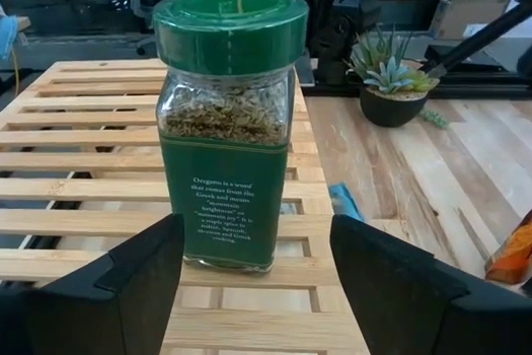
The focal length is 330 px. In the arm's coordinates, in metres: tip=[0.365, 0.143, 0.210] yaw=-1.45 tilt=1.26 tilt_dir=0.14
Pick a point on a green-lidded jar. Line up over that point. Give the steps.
Green-lidded jar: at (228, 127)
Going straight down, the gripper lands at: (254, 311)
Error right in the picture ≈ -0.005 m
Error up in the picture ≈ 0.017 m
Picture right, in the arm's axes = (cos(yaw), sin(yaw)) = (cos(-1.45), sin(-1.45)) = (0.121, -0.993)
Picture up, in the arm's axes = (-sin(yaw), cos(yaw)) = (0.993, 0.121)
Move = error right · picture right + error up · picture up = -0.005 · (0.121, -0.993) + 0.017 · (0.993, 0.121) = (0.016, 0.007) m
Target = tip + move = (0.365, 0.143) + (0.016, 0.007) = (0.381, 0.150) m
Distance to move = √(0.016² + 0.007²) = 0.017 m
Lined up before the move (within 0.02 m)? 0.017 < 0.02, so yes
